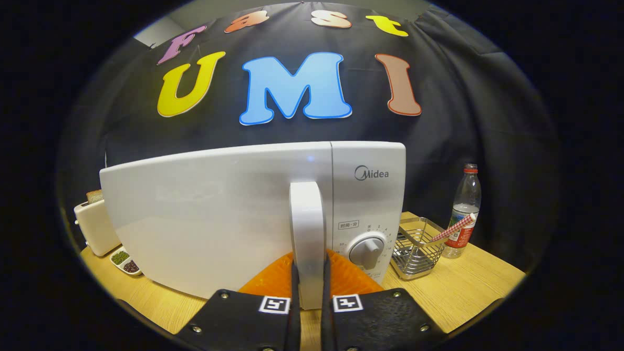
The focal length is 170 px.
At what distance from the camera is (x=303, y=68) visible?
44.6 centimetres

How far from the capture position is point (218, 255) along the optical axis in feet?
0.410

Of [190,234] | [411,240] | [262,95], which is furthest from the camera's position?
[262,95]

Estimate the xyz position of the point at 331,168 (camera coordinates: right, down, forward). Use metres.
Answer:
(0.014, -0.006, 0.126)

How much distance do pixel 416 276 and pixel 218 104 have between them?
693 mm

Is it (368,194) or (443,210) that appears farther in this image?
(443,210)

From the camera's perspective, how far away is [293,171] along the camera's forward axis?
12.3cm

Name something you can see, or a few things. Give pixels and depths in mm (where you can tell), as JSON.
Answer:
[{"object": "wire basket", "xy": [416, 248]}, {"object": "bench", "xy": [474, 282]}, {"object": "microwave", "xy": [253, 214], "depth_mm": 123}, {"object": "toaster", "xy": [93, 227]}]

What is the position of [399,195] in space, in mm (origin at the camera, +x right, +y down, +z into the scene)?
(77, 20, 137)

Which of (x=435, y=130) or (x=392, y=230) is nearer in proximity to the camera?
(x=392, y=230)

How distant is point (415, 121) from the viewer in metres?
0.466

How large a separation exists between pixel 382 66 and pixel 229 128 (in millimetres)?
565

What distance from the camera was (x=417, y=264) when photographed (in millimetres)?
202

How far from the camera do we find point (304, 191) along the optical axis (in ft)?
0.371

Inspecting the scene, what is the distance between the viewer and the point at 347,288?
0.253 ft

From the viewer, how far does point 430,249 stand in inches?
8.17

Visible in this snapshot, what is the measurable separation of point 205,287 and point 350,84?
625 millimetres

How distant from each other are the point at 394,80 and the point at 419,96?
0.112 meters
